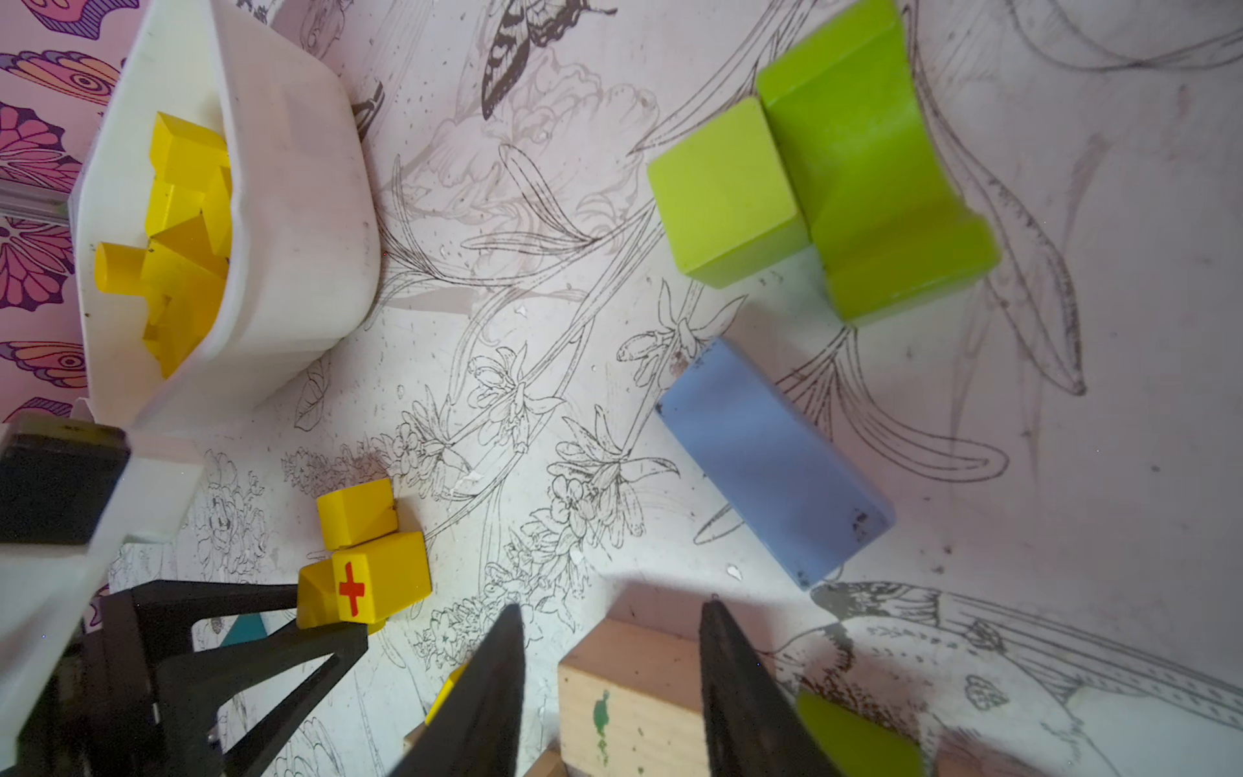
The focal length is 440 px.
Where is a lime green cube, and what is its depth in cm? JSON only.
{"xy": [727, 195], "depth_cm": 10.4}
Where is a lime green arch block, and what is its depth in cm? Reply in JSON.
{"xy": [874, 168], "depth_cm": 10.2}
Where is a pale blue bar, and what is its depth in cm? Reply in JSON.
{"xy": [773, 465], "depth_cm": 11.5}
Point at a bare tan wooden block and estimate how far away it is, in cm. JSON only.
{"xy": [632, 700], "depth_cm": 12.2}
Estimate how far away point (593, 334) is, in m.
0.16
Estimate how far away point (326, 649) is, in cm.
19.7
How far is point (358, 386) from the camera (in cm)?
23.9
